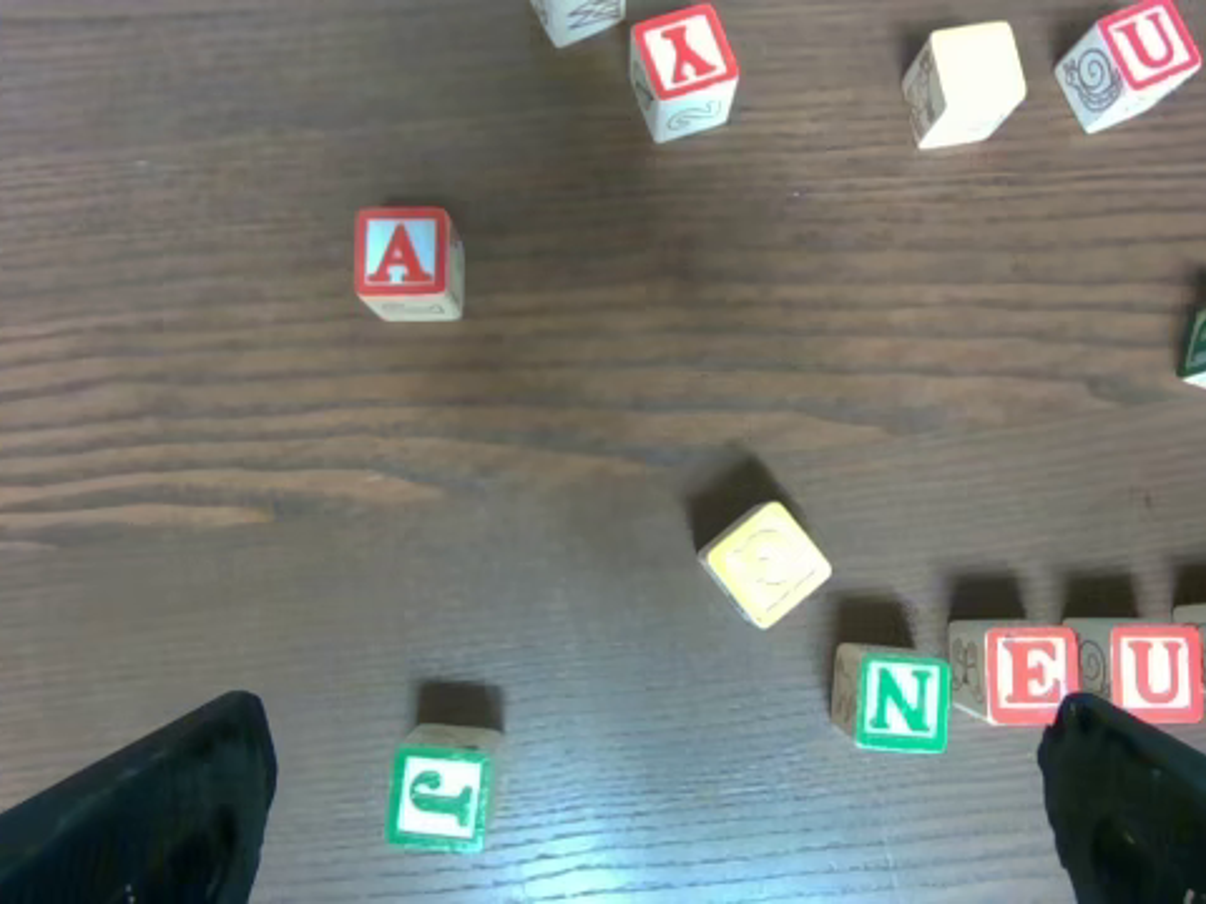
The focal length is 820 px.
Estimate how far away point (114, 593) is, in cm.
27.9
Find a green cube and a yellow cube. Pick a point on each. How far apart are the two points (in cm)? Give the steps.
Green cube: pixel (888, 694), depth ≈ 25.7 cm
Yellow cube: pixel (765, 563), depth ≈ 26.0 cm
Difference across the image ≈ 5.6 cm
Depth difference = 26.0 - 25.7 = 0.3 cm
Straight-line distance = √(difference across the image² + depth difference²) = √(5.6² + 0.3²) = 5.6 cm
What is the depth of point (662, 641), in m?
0.286
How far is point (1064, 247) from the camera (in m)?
0.309
